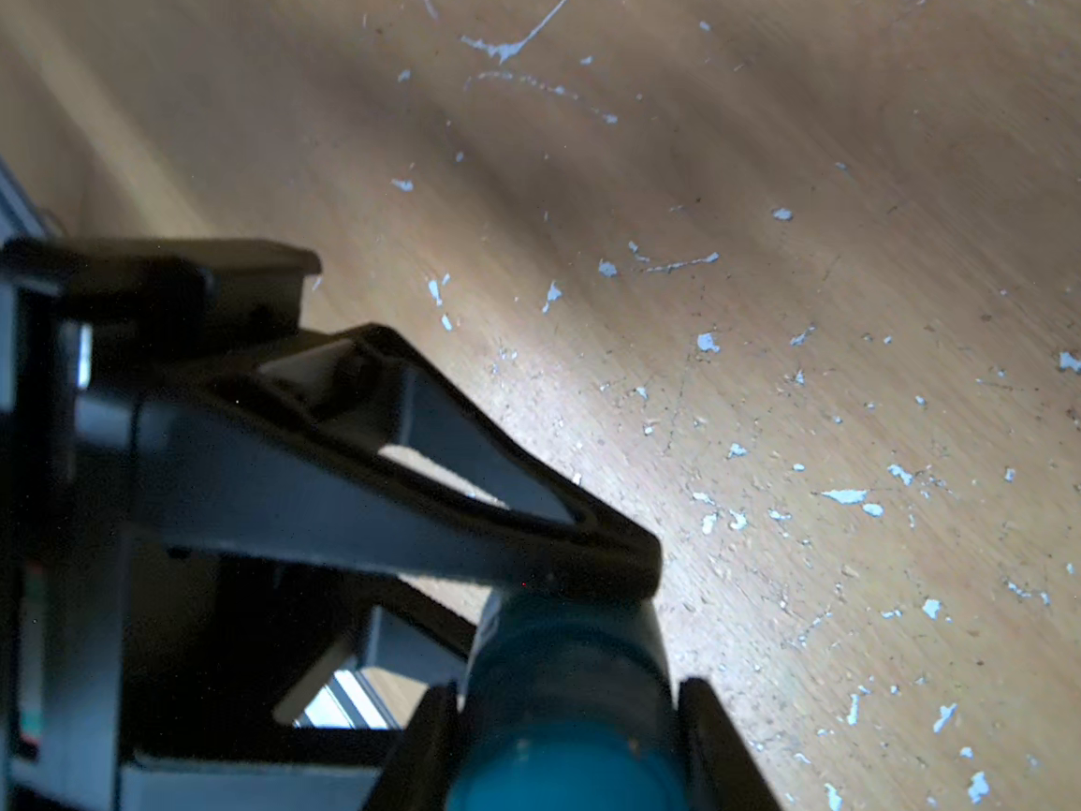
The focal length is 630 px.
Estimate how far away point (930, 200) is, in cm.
21.8
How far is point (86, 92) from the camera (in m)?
0.36
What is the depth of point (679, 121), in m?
0.25
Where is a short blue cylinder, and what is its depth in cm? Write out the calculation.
Position in the image: (566, 785)
Opposite edges: (467, 744), (681, 759)
Apparent size = sqrt((681 - 467)^2 + (759 - 744)^2) = 215 px
True size ≈ 2.7 cm
Distance from the camera = focal length * true size / apparent size = 630 * 2.7 / 215 = 7.9 cm
